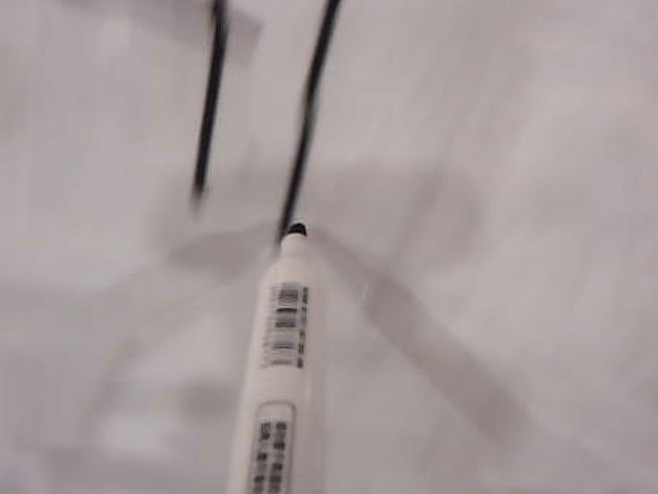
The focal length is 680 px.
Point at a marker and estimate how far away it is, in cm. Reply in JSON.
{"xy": [277, 476], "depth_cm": 9.8}
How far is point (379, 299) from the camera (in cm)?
18.2
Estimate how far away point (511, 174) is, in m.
0.16
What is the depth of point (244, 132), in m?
0.16
